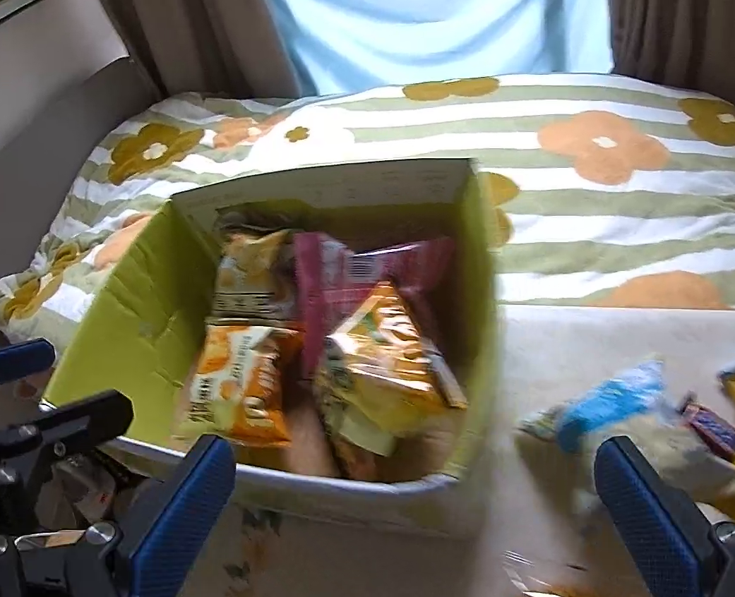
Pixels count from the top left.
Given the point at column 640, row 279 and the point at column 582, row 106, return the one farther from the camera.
The point at column 582, row 106.
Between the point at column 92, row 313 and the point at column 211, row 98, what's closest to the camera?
The point at column 92, row 313.
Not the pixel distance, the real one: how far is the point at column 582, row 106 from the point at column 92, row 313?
100.2 centimeters.
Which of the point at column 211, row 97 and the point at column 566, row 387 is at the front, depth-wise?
The point at column 566, row 387.
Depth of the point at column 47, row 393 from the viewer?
25.1 centimeters.
